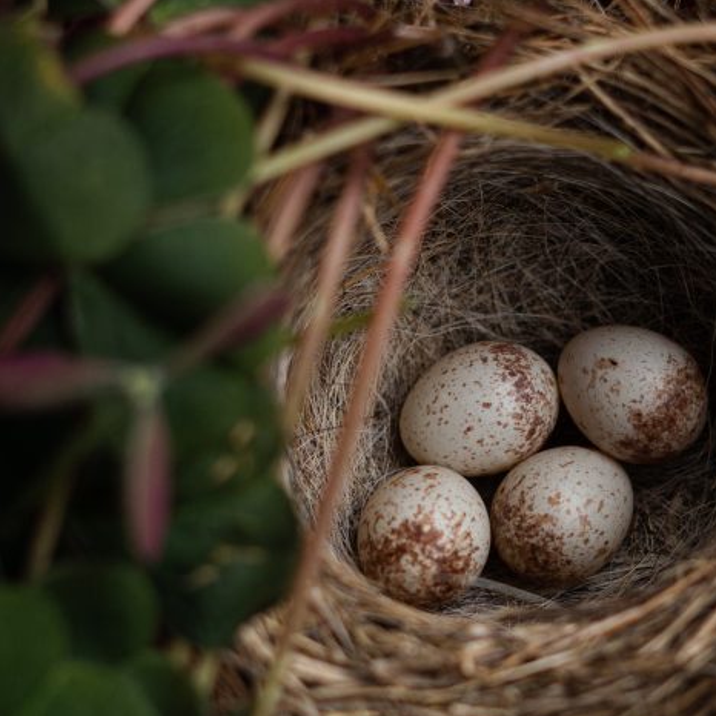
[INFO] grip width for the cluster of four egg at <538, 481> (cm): 4
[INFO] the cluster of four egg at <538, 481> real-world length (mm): 55
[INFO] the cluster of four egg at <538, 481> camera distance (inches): 10
